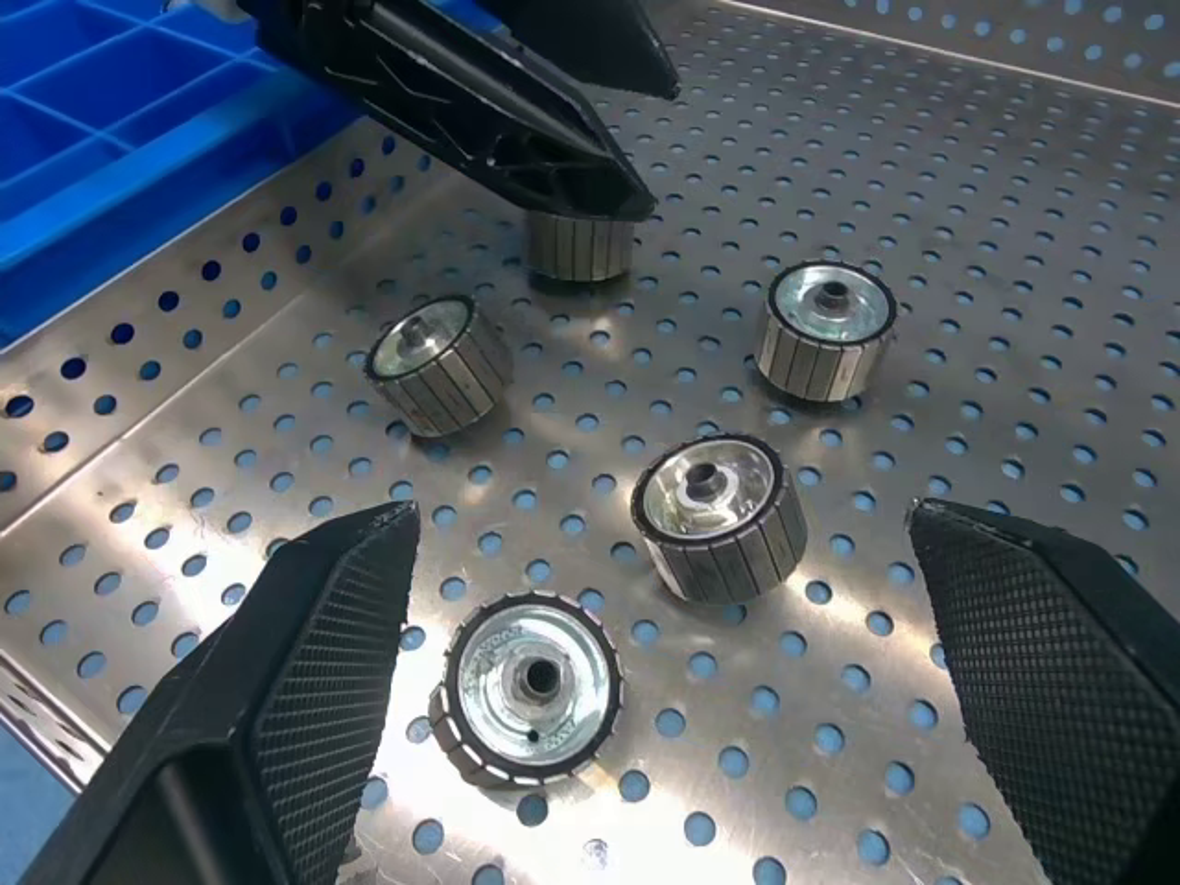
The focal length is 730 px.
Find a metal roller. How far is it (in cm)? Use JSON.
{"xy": [714, 506], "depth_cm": 17.0}
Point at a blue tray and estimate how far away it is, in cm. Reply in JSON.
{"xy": [144, 115], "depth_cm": 26.1}
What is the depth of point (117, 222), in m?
0.208
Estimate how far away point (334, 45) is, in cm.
17.1
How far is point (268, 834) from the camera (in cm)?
6.0
